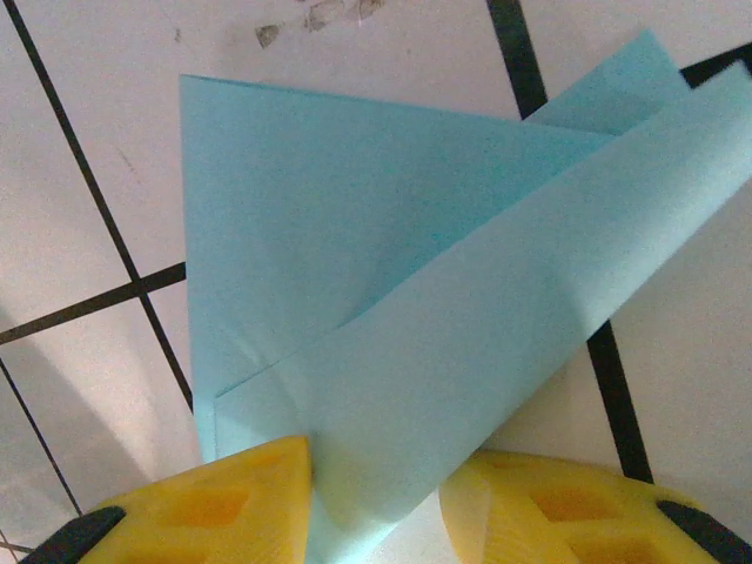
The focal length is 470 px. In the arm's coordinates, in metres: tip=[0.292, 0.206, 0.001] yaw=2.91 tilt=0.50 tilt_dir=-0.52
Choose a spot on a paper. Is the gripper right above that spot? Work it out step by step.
Paper: pixel (401, 264)
Spot straight below the gripper: (385, 458)
Gap right in the image: about 0.007 m
Gap up in the image: about 0.044 m
Image right, in the arm's axes = (cos(yaw), sin(yaw)) = (cos(2.91), sin(2.91)) = (-0.973, 0.230)
Image up, in the arm's axes = (-sin(yaw), cos(yaw)) = (-0.230, -0.973)
Move = gap right * image right + gap up * image up = 0.007 * (-0.973, 0.230) + 0.044 * (-0.230, -0.973) = (-0.017, -0.041) m
Target = tip + move = (0.292, 0.206) + (-0.017, -0.041) = (0.275, 0.165) m
Distance to move = sqrt((-0.017)^2 + (-0.041)^2) = 0.044 m
Lined up (within 0.02 m)? 0.044 >= 0.02, so no
